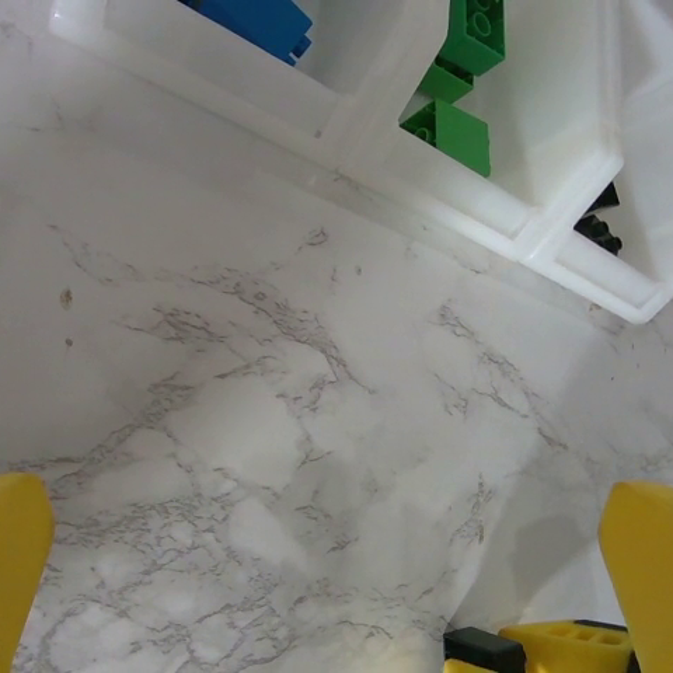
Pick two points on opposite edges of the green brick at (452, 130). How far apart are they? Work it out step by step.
Physical size ~ 4.3 cm
Endpoints: (418, 111), (489, 152)
Apparent size = sqrt((489 - 418)**2 + (152 - 111)**2) = 82 px
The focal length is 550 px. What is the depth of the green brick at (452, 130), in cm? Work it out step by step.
Distance = focal length * physical size / apparent size = 550 * 4.3 / 82 = 28.8 cm
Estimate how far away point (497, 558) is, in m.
0.29
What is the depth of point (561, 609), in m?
0.30
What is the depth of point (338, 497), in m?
0.24
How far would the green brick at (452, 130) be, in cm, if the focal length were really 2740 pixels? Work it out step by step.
Distance = focal length * physical size / apparent size = 2740 * 4.3 / 82 = 143.7 cm
